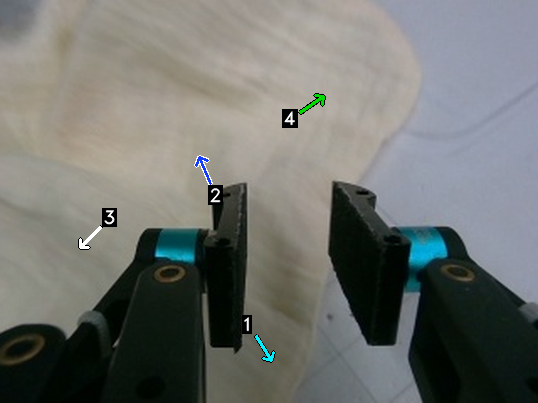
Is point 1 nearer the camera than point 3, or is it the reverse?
point 1
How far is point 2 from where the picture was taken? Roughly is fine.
about 16 cm
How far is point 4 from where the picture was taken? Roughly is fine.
about 17 cm
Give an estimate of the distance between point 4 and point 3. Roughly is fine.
about 13 cm
